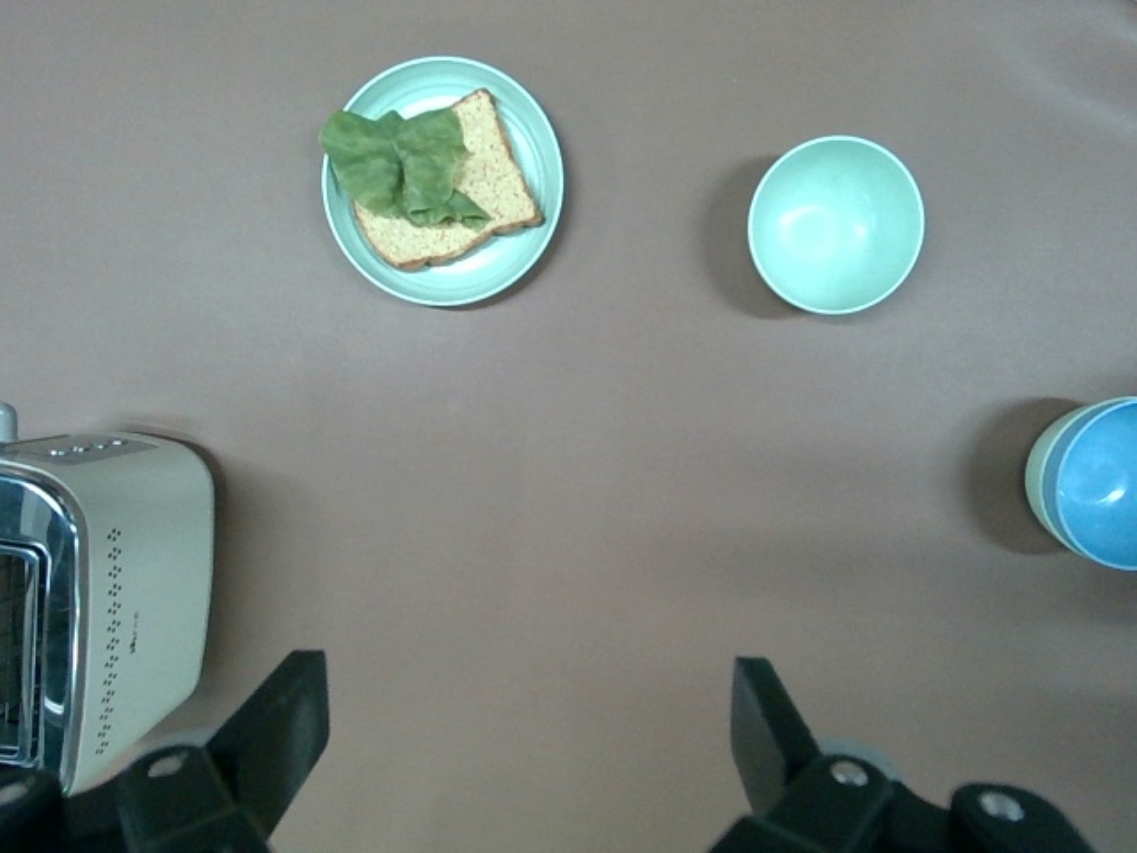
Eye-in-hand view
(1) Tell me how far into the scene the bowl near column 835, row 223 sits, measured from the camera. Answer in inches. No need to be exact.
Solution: about 22 inches
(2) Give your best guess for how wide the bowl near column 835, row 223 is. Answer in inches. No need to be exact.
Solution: about 5 inches
